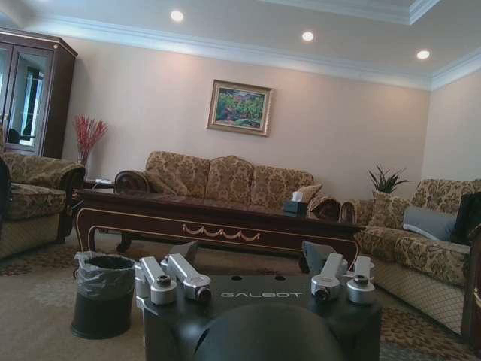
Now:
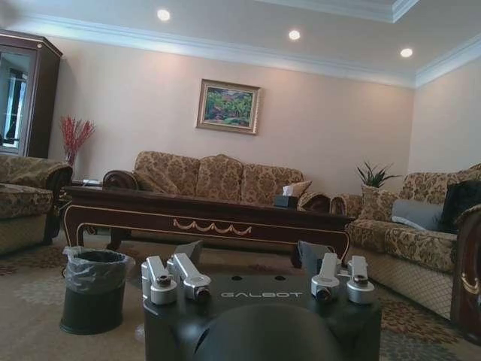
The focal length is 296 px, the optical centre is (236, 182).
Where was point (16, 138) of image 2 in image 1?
[32, 136]
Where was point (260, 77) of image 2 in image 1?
[272, 79]
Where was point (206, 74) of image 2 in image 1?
[218, 74]
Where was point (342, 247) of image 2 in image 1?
[351, 255]
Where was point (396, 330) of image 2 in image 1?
[404, 344]
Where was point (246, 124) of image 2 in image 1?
[257, 125]
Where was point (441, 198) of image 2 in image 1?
[455, 207]
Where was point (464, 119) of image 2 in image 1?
out of view
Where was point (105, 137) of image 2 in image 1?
[117, 136]
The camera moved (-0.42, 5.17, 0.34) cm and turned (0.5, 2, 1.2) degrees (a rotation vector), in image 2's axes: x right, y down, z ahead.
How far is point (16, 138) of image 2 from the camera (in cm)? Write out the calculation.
Same point in image 1: (32, 136)
Lens distortion: small
Corrected for the turn = (32, 136) rotated by (-0.5, -2, -1.2) degrees = (16, 142)
Disparity in y = 142 - 138 = 4 px, too small to triangulate
Depth ≈ 329.1 cm
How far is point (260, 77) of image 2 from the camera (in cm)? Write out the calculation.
Same point in image 1: (272, 79)
Lens distortion: small
Corrected for the turn = (272, 79) rotated by (-0.5, -2, -1.2) degrees = (259, 82)
Disparity in y = 82 - 77 = 5 px, too small to triangulate
Depth ≈ 391.0 cm
